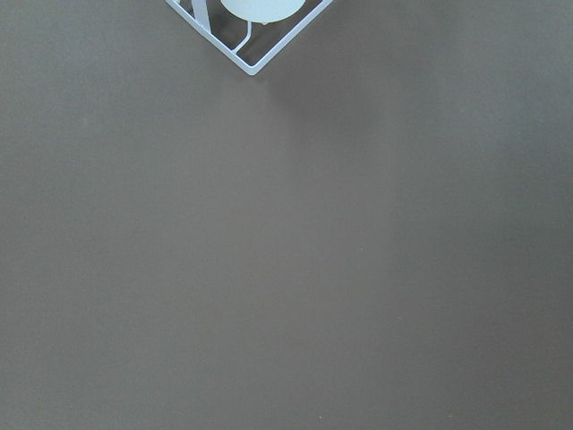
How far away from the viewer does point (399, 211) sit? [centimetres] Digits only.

40.1

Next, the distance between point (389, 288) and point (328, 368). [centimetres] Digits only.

9.0

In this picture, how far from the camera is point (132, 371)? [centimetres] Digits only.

34.3

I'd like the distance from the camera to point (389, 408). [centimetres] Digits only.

35.7

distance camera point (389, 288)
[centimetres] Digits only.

38.2

